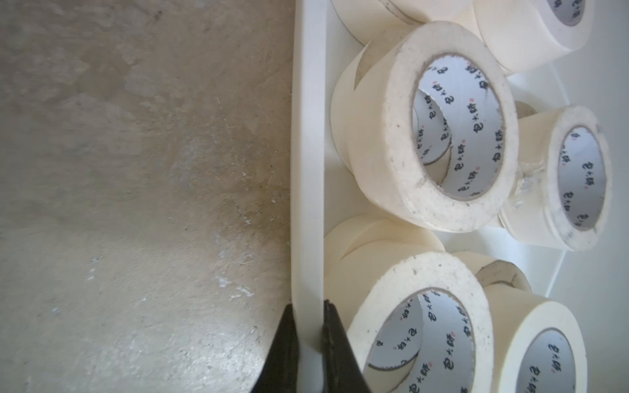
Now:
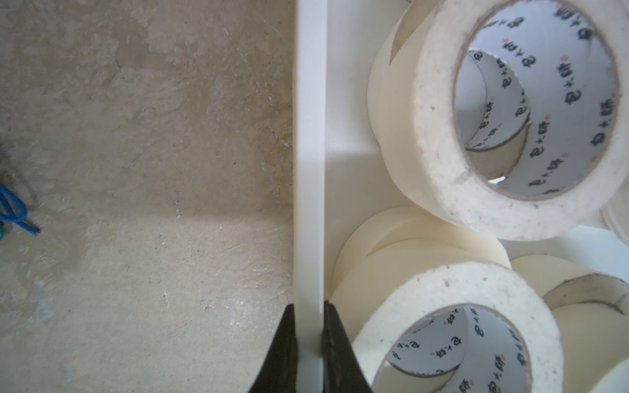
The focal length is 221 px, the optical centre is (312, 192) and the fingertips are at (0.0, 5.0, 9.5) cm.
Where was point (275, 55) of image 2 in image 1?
[260, 137]
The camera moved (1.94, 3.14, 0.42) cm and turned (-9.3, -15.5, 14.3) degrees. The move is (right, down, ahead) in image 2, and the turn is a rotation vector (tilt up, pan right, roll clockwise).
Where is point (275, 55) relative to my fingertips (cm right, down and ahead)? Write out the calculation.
In image 1: (260, 137)
Lens distortion: small, but non-square pixels can throw off triangulation
Depth: about 15.4 cm
Right of the camera: about -2.5 cm
Down from the camera: about -9.0 cm
Offset = (right, down, depth) - fingertips = (-2.5, -9.0, 15.4) - (0.0, 5.0, 9.5) = (-2.5, -14.0, 5.9) cm
Between the fingers? no
